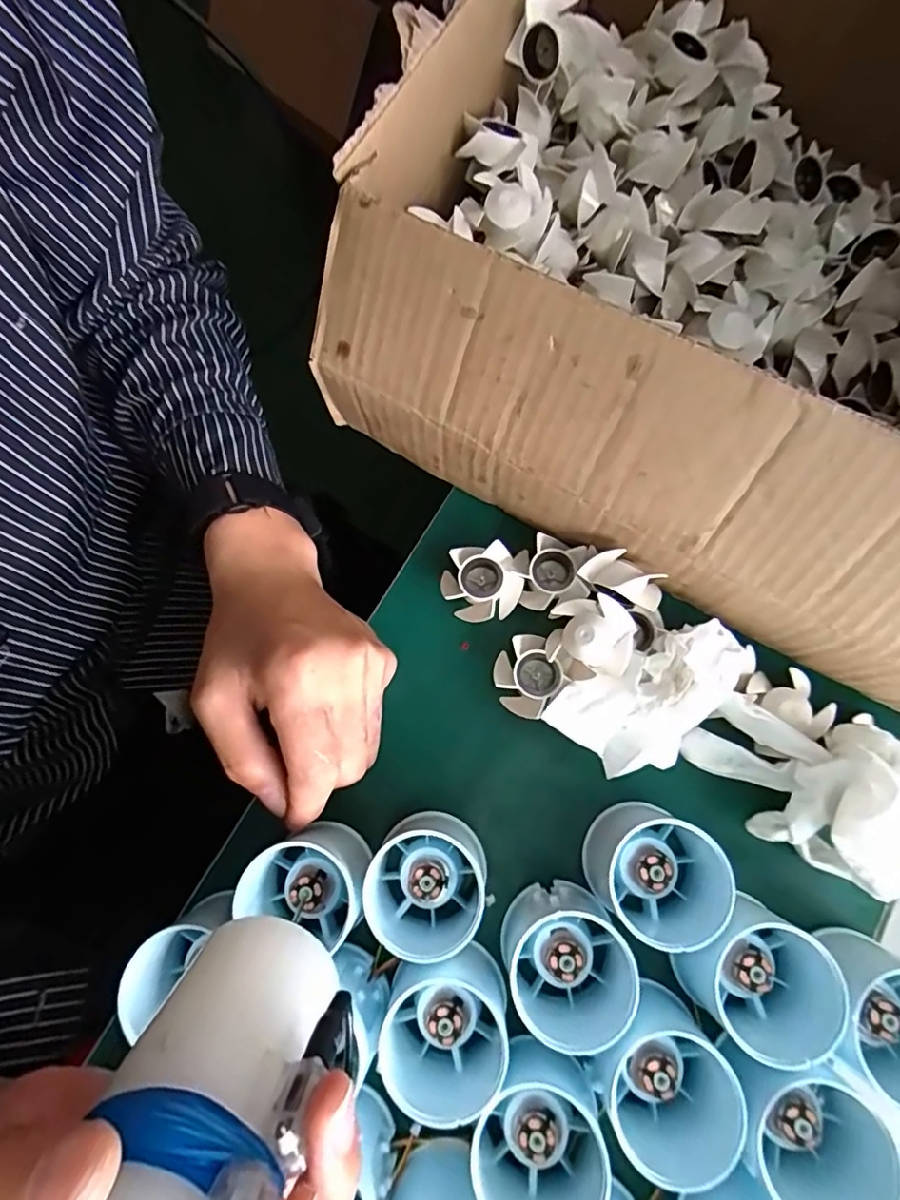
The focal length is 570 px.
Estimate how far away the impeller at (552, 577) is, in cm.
31.0
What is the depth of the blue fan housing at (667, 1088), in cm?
23.8
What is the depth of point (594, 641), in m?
0.279
